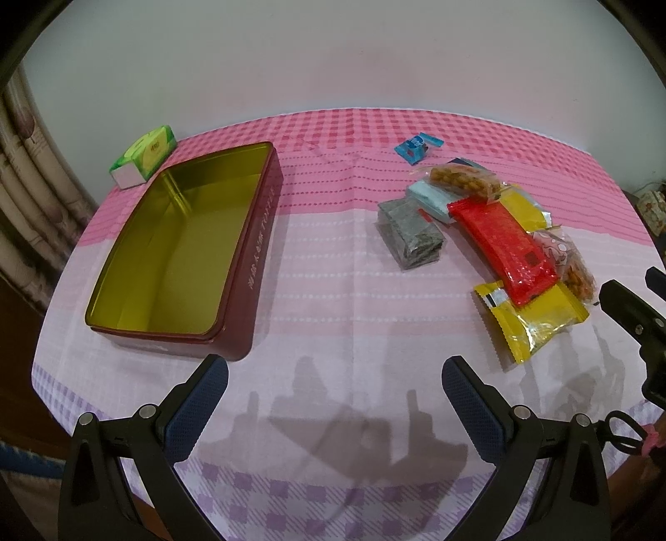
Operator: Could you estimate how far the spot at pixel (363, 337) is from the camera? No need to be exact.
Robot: 18 centimetres.
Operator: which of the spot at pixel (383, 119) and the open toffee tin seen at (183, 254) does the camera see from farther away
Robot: The spot at pixel (383, 119).
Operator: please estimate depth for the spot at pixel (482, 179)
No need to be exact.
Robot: 19 centimetres.
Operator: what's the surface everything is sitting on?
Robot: It's a cloth-covered surface with a pink, white and lilac pattern of checks and stripes.
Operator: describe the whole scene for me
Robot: An open rectangular tin, dark red outside and gold inside, sits empty on the left, with a small green and white packet behind it. On the right is a loose pile of packaged items in red, yellow, silver, blue and clear wrappers. Black gripper parts come in from the bottom and right edges, and there's a plain pale wall behind.
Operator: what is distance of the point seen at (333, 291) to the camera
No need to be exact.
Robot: 21 centimetres.
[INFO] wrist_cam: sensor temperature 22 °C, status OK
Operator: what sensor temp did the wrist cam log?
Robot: 22 °C
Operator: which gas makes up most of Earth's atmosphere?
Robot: Nitrogen
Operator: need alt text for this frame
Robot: Two black gripper jaws reach toward an open, empty tin and a pile of wrapped snacks on a patterned cloth.
